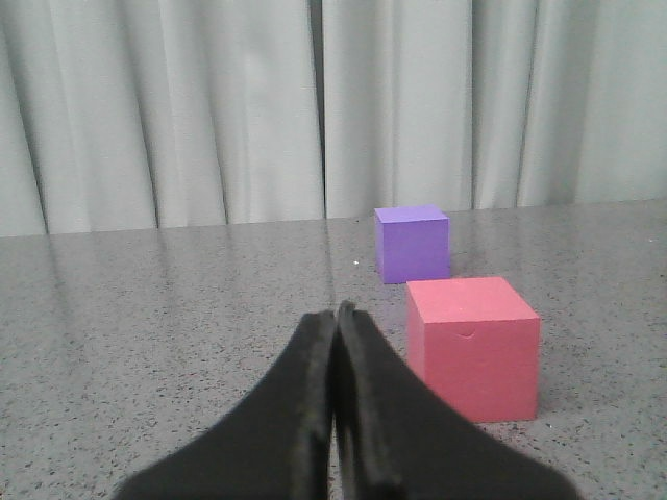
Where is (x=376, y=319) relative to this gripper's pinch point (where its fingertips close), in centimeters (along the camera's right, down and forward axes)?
(3.4, 3.9, 29.1)

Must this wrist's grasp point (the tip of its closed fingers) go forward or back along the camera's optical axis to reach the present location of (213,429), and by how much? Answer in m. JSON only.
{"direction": "back", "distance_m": 0.049}

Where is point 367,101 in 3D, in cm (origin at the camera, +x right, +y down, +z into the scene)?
(4.5, -17.5, 70.4)

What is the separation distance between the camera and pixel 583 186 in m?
0.747

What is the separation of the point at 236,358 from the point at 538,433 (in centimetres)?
19.8

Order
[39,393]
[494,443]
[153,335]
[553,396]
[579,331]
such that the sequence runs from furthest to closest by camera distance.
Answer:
[153,335], [579,331], [39,393], [553,396], [494,443]

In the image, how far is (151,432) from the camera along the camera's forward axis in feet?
0.942

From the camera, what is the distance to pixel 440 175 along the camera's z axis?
71.8 centimetres

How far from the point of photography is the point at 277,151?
2.331ft

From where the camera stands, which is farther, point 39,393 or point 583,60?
point 583,60

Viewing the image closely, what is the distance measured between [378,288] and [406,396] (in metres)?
0.394

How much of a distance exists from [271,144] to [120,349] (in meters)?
0.392

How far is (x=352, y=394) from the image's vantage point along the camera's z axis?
3.32 inches

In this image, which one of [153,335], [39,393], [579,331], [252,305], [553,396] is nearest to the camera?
[553,396]

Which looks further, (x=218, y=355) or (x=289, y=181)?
(x=289, y=181)

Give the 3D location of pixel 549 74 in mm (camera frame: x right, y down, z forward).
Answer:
(284, -203, 681)

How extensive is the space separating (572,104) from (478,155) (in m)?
0.142

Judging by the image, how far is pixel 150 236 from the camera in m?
0.684

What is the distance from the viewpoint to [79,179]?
27.47 inches

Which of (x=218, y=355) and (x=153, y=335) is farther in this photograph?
(x=153, y=335)

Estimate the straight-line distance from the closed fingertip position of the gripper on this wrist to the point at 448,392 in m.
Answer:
0.179

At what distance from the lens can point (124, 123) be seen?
0.681 metres

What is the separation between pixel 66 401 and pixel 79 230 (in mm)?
458

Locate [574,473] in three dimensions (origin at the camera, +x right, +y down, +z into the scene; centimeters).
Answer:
(11.2, 11.4, 24.1)

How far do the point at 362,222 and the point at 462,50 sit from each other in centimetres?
25.8

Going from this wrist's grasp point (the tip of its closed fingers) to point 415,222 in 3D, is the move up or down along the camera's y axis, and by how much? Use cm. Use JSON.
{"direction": "up", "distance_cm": 3.9}

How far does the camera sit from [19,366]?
0.368 m
